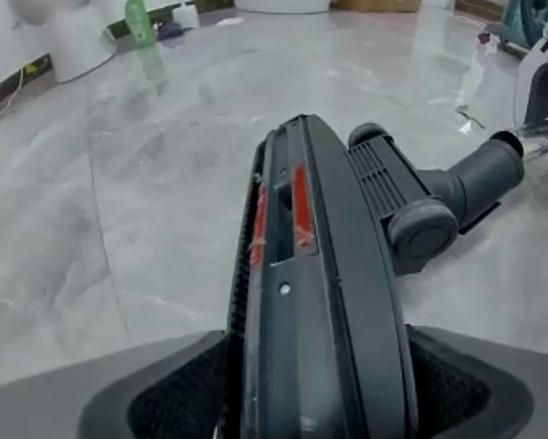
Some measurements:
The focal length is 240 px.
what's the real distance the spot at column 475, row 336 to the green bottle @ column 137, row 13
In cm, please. 116.5 cm
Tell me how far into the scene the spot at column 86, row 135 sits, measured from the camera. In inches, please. 14.0 in
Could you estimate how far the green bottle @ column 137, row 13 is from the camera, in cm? 67.2 cm
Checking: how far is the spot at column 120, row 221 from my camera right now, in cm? 22.6 cm
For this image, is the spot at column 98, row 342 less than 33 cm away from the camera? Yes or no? yes
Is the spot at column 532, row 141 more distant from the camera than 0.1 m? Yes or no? yes
